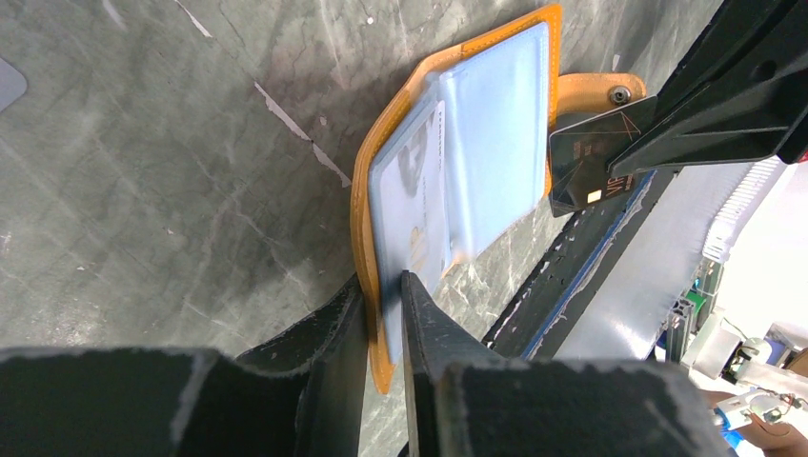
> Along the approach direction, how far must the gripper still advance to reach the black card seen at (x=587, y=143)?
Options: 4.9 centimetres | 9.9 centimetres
9.9 centimetres
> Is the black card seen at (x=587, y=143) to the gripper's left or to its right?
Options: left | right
right
